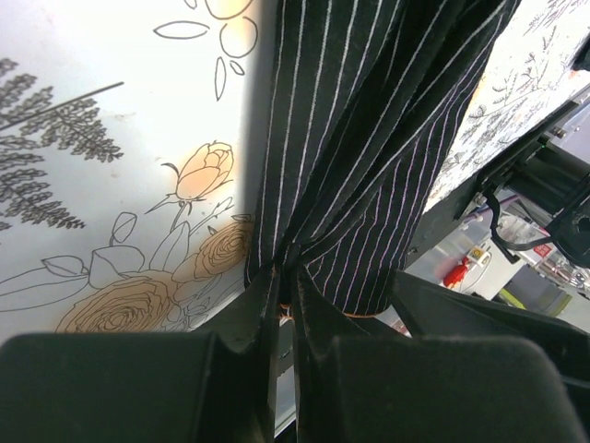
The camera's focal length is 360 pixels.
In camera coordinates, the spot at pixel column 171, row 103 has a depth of 8 cm.
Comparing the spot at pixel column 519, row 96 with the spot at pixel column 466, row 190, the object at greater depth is the spot at pixel column 466, row 190.
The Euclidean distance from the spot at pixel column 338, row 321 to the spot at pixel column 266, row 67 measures 6 cm.
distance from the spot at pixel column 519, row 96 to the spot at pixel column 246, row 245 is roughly 23 cm
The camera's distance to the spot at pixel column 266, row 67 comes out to 9 cm.
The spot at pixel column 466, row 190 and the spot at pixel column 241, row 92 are 32 cm apart.
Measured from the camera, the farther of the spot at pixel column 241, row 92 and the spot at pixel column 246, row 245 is the spot at pixel column 246, row 245.
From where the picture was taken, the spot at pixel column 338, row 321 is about 8 cm away.
